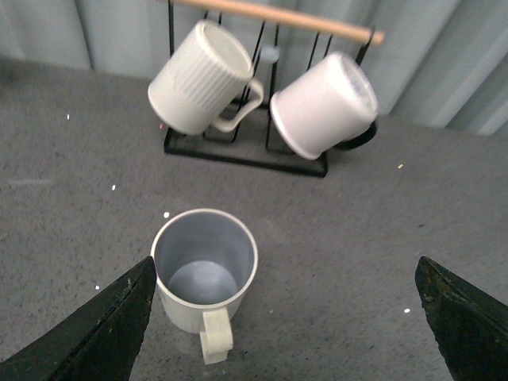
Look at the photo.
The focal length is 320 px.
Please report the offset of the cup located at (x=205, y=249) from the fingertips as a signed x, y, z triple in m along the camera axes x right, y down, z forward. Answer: [-0.058, 0.034, 0.222]
